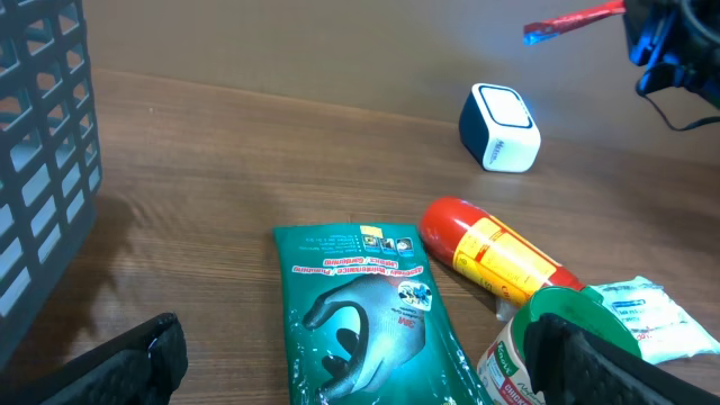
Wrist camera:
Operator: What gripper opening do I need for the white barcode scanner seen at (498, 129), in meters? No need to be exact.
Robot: Approx. 0.12 m.
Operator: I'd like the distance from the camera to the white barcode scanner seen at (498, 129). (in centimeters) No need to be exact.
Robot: Approx. 51 cm.
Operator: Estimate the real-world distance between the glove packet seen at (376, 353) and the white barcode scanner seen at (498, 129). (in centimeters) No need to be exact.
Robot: Approx. 38 cm.
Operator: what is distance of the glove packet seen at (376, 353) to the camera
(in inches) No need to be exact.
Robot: Approx. 10 in.
